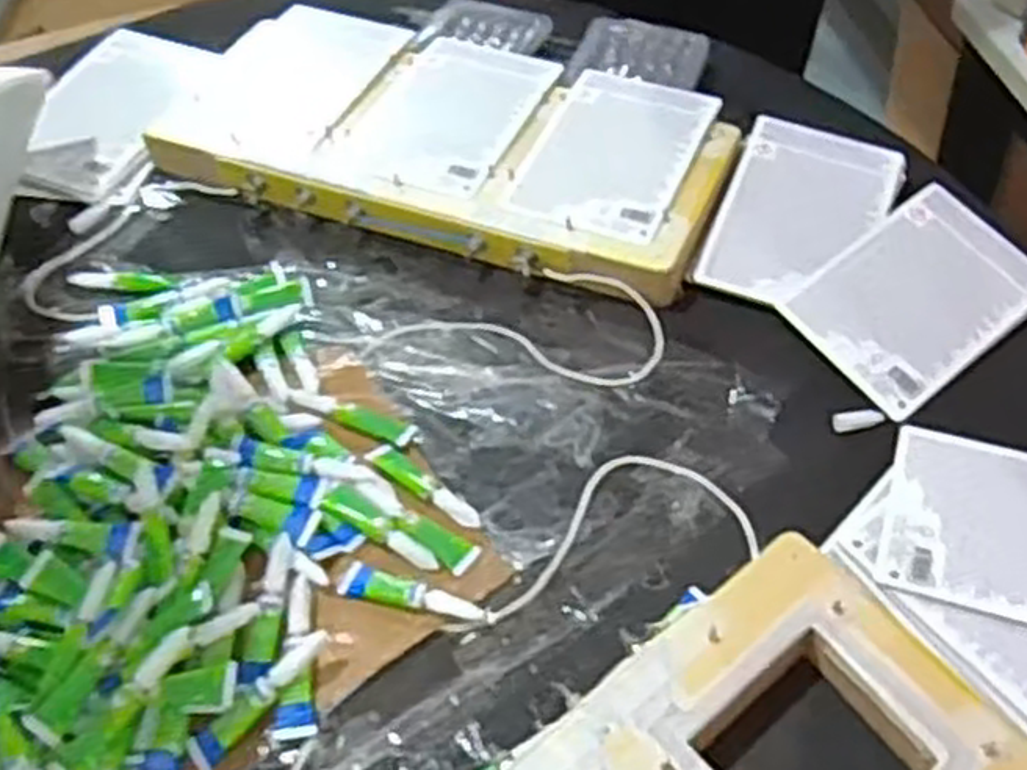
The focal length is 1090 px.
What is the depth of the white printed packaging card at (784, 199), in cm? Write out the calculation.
Edge pixels: (836, 134), (764, 305)
Actual size: about 13.5 cm
Size in pixels = sqrt((836 - 764)^2 + (305 - 134)^2) = 186 px
Distance from the camera = focal length * actual size / size in pixels = 1090 * 13.5 / 186 = 79.1 cm
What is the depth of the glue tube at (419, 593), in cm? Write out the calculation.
Edge pixels: (339, 576), (488, 613)
Actual size: about 8.4 cm
Size in pixels = sqrt((488 - 339)^2 + (613 - 576)^2) = 154 px
Distance from the camera = focal length * actual size / size in pixels = 1090 * 8.4 / 154 = 59.5 cm
